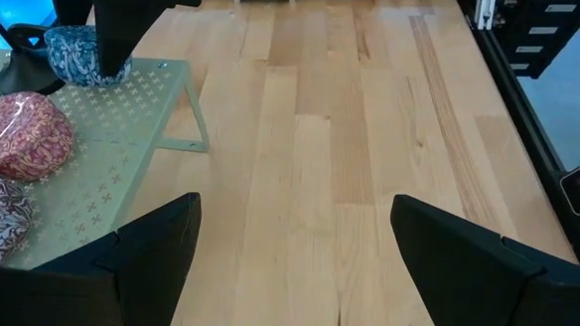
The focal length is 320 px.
end effector to the round red patterned dish seen at (16,137) axial	4.1 inches.
the round red patterned dish seen at (16,137) left or right of hand	Left.
